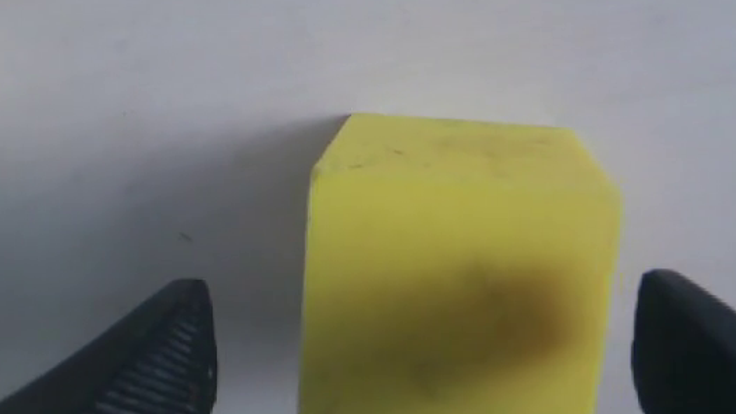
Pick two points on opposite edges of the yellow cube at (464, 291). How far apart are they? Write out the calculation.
Real size ≈ 5.9 cm
Edges: (306, 279), (607, 303)
Size in pixels = √((607 - 306)² + (303 - 279)²) = 302 px
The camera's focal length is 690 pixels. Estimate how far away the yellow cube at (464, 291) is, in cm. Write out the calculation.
Depth = focal length · real size / size in pixels = 690 · 5.9 / 302 = 13.5 cm
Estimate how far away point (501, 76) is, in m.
0.19
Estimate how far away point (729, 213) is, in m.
0.19
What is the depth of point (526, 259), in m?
0.13
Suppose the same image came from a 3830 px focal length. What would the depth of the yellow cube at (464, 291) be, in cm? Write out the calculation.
Depth = focal length · real size / size in pixels = 3830 · 5.9 / 302 = 74.8 cm
